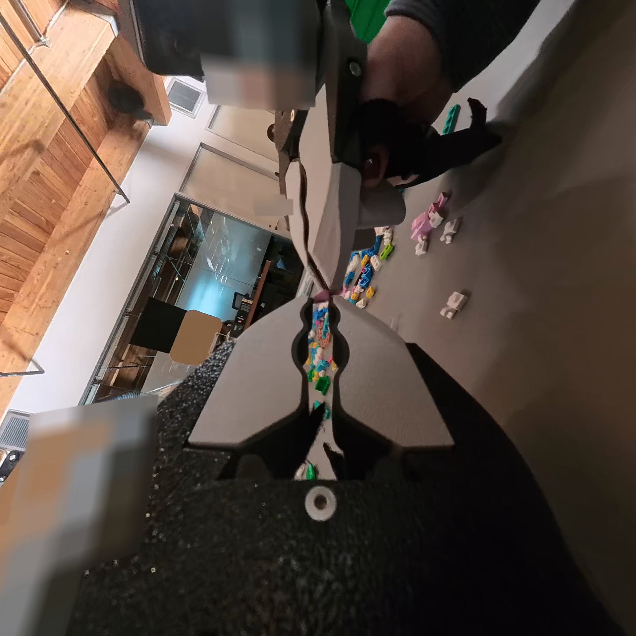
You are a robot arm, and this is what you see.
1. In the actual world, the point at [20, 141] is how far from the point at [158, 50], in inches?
143.8 inches
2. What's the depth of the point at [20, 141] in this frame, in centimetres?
234.4 centimetres
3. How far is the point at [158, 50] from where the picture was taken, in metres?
0.132 metres
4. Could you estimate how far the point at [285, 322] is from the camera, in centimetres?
10.6 centimetres
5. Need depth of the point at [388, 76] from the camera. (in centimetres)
13.5 centimetres
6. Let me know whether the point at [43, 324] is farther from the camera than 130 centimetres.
yes
